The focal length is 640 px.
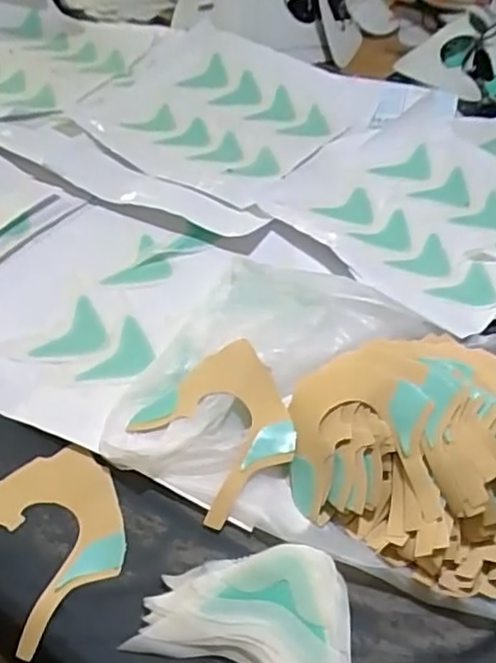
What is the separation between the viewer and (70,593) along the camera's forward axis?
0.586 metres

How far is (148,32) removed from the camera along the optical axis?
4.662 ft

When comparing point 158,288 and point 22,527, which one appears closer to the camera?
point 22,527

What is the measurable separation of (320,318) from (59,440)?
0.347m

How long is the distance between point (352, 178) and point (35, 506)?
0.736m

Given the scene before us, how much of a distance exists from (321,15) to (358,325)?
90.4 centimetres

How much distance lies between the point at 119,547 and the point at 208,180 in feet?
2.094

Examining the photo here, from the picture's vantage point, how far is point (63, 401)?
0.743 meters

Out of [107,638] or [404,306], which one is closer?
[107,638]

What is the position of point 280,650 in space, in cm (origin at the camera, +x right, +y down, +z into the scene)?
(2.8, 27.9, 53.4)

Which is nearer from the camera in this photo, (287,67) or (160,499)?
(160,499)

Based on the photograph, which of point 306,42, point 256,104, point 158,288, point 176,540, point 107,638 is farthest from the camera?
point 306,42

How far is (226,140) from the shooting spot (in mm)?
1164

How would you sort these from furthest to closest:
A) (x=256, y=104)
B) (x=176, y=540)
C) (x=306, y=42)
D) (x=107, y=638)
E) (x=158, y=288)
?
(x=306, y=42) > (x=256, y=104) > (x=158, y=288) > (x=176, y=540) > (x=107, y=638)

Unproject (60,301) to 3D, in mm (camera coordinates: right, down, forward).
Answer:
(-255, -39, 875)

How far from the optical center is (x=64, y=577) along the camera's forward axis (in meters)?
0.590

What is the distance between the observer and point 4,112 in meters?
1.189

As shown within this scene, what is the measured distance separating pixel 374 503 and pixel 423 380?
138 mm

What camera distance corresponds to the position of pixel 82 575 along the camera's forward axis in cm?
59.3

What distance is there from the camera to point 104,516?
2.107 feet

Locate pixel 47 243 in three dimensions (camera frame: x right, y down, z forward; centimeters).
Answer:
(-29.5, -12.7, 96.0)

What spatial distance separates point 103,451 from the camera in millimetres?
683

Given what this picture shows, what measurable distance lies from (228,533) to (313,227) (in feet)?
1.565
